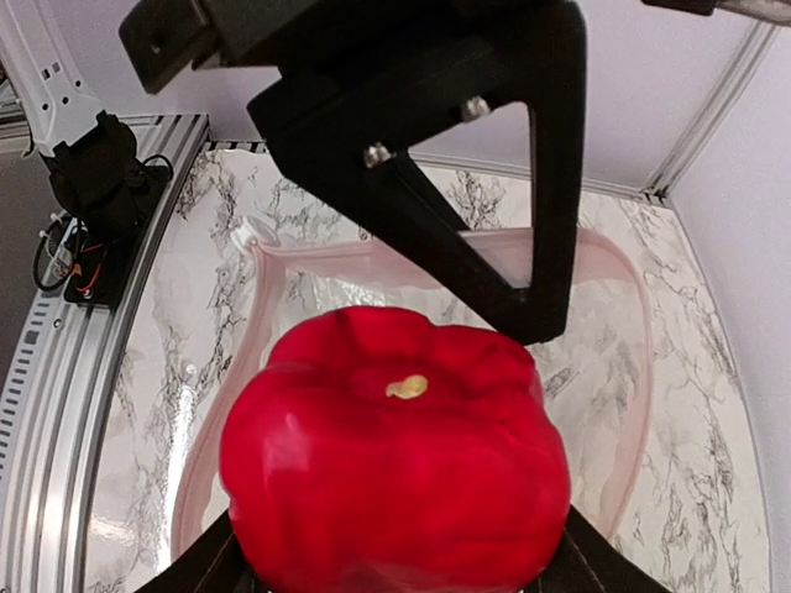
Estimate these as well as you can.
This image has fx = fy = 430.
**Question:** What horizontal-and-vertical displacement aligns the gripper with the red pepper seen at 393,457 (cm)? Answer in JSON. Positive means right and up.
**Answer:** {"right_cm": 0.0, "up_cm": 3.6}

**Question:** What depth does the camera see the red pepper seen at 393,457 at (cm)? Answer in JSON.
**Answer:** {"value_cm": 6.4}

